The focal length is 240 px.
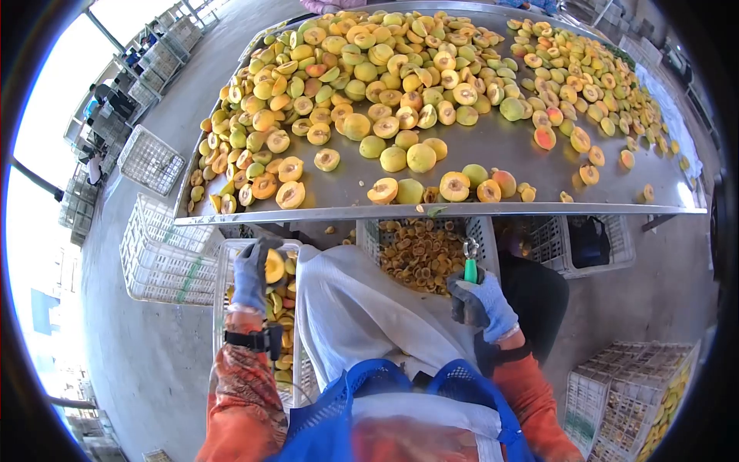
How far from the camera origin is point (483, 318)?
30.7cm

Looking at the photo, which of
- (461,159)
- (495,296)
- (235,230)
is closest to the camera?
(495,296)

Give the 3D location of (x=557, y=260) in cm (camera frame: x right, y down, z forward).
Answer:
(57.9, 10.1, 55.2)

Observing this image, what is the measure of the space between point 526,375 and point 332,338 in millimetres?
345

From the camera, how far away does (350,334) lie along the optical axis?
0.41m

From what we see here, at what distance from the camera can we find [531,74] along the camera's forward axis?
52.7cm

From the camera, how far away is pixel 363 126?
51.6 centimetres

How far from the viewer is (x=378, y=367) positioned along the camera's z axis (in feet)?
1.07

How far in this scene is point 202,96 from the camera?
6.048 feet

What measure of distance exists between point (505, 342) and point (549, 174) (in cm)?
40.1

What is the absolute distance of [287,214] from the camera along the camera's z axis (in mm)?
469

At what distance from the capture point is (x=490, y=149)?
48.1 cm

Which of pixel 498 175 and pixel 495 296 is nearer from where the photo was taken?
pixel 495 296

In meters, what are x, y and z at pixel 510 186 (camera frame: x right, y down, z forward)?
(0.294, -0.084, 0.423)

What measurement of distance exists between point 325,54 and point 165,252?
0.80 m

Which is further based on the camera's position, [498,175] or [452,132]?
[452,132]

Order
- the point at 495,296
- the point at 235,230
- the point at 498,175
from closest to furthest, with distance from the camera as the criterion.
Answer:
the point at 495,296 < the point at 498,175 < the point at 235,230

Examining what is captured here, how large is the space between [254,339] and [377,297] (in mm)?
230

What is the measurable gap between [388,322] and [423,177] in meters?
0.32

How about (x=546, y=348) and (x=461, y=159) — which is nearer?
(x=546, y=348)

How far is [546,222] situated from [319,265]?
2.367 feet

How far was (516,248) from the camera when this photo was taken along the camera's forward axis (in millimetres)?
760

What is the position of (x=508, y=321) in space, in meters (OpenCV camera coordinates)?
(0.206, 0.139, 0.286)
